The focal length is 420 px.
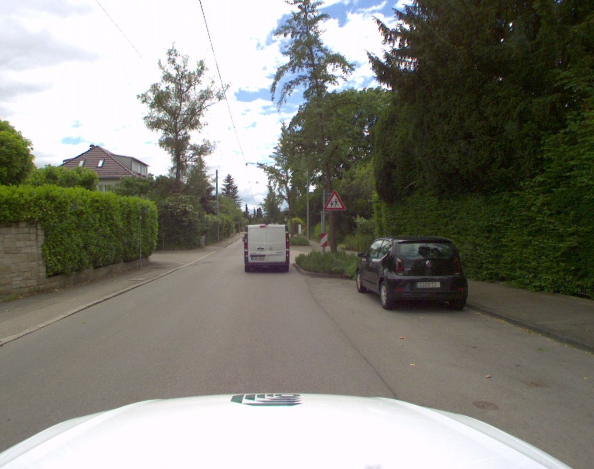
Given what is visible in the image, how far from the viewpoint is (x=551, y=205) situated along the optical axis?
927 cm

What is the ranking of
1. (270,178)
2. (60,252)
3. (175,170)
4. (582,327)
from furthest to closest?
(270,178) → (175,170) → (60,252) → (582,327)

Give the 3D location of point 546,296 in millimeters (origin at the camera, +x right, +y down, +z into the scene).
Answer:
(4972, 1236, 9057)

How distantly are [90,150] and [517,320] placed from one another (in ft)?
156

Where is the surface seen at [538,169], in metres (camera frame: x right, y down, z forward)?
(5.23, -1.42, 9.82)

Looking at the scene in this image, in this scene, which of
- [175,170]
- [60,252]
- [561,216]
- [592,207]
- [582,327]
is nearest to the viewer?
[582,327]

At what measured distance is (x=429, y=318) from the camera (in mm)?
7805

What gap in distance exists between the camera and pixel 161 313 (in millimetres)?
8295

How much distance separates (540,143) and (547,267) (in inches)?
103

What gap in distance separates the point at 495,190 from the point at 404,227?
6.74 meters

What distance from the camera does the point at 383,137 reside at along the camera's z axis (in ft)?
60.6

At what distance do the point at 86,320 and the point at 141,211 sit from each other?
11.8m

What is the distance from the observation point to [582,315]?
7.24 metres

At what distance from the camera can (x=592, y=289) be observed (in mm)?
8452

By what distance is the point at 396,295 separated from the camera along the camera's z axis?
333 inches

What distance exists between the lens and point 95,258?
14294mm

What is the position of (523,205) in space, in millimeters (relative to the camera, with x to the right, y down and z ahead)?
(5028, -647, 10049)

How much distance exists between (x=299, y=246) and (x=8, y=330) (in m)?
31.6

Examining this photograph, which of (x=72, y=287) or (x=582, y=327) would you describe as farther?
(x=72, y=287)

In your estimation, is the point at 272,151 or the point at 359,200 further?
the point at 272,151

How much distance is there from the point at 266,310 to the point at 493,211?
21.7ft

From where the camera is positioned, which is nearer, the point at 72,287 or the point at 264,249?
the point at 72,287

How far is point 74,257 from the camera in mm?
12290
